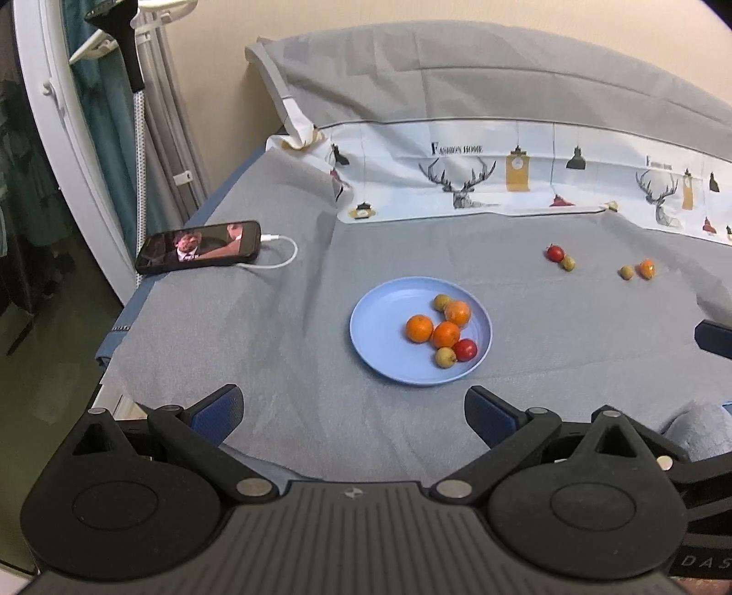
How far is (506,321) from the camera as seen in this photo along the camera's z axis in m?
0.481

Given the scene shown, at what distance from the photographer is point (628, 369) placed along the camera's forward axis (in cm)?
38.1

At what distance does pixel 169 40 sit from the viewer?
0.684m

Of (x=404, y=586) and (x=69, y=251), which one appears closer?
(x=404, y=586)

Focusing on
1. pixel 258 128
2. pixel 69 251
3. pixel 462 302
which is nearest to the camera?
pixel 462 302

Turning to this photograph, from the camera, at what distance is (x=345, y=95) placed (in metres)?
0.652

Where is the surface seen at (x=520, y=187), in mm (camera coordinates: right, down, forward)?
(403, -289, 734)

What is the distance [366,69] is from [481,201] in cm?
40.1

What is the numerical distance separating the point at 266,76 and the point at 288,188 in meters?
0.316

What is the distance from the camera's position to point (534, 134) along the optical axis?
25.56 inches

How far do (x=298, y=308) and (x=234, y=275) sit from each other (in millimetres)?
108

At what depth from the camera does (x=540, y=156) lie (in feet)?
2.223

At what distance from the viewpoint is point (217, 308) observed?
0.332m

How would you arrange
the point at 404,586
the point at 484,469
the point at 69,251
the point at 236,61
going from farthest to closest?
the point at 69,251, the point at 236,61, the point at 484,469, the point at 404,586

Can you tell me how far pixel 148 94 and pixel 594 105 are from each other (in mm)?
1066

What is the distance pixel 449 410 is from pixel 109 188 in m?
1.006

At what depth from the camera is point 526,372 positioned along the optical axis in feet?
1.351

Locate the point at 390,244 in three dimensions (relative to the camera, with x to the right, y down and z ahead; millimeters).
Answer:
(65, -116, 641)

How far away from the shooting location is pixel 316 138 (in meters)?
0.614

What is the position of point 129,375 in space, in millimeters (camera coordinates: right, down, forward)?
(-210, 65, 261)

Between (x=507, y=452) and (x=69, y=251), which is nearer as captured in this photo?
(x=507, y=452)

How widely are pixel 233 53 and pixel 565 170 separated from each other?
958mm

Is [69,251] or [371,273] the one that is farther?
[69,251]
